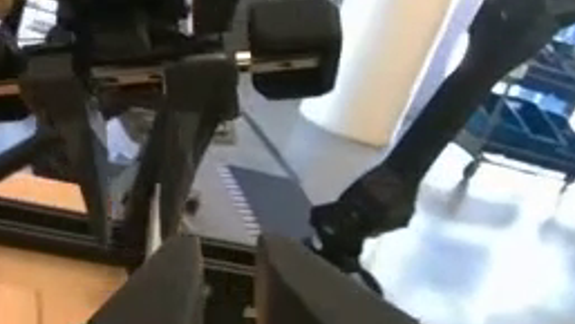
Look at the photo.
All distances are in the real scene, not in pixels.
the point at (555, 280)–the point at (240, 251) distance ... 3277 millimeters
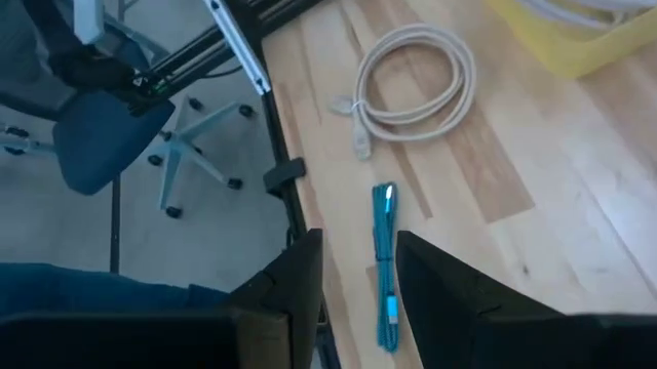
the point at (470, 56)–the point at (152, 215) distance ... 1893 millimeters
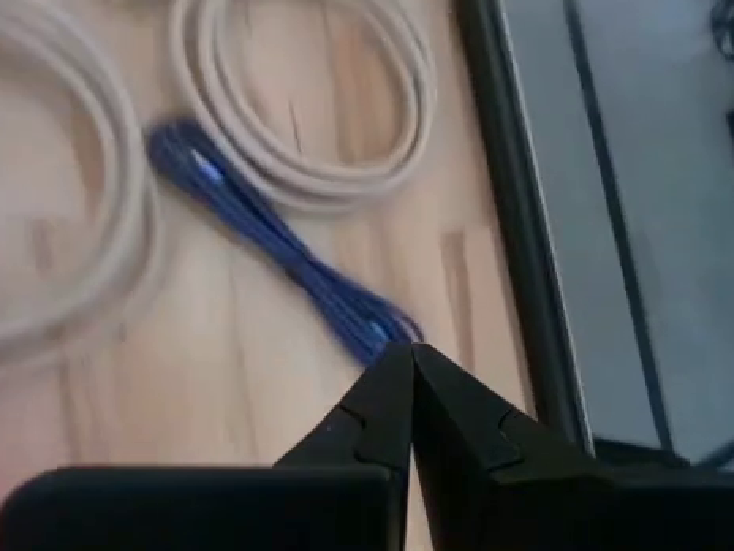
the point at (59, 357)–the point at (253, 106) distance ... 143 millimeters
